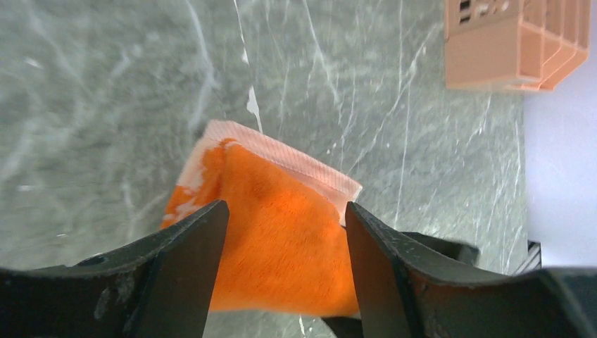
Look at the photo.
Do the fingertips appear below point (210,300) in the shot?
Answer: No.
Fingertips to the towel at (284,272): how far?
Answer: 5.9 cm.
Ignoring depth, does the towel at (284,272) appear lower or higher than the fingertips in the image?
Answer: Lower.
